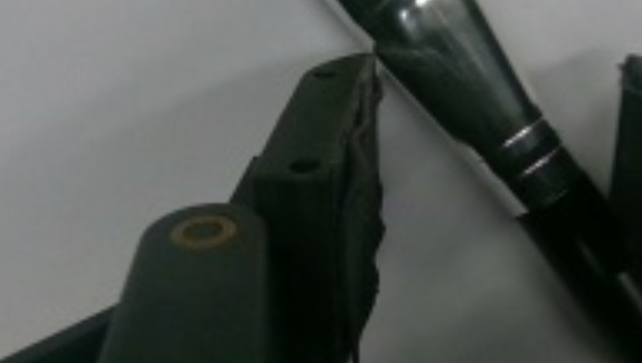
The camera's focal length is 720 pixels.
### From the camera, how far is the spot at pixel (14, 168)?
roughly 115mm

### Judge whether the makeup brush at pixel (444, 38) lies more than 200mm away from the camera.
no

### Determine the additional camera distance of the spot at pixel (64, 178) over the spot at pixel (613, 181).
roughly 21mm

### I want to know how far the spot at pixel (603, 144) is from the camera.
roughly 96mm

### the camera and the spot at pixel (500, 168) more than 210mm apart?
no

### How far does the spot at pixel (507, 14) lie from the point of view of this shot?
roughly 102mm

